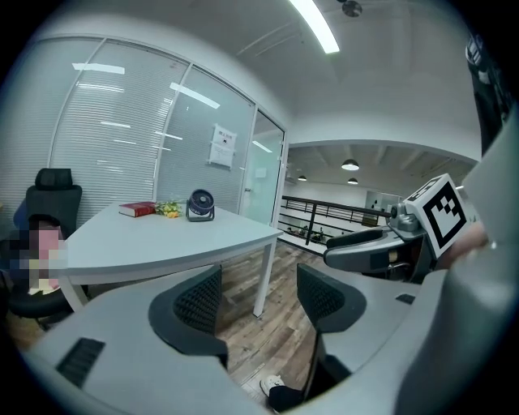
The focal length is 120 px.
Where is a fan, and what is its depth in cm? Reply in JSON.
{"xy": [200, 202], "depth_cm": 69.2}
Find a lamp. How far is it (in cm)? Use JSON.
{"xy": [350, 164], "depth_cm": 295.3}
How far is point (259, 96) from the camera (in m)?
1.638
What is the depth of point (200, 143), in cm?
120.7
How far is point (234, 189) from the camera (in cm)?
169.0
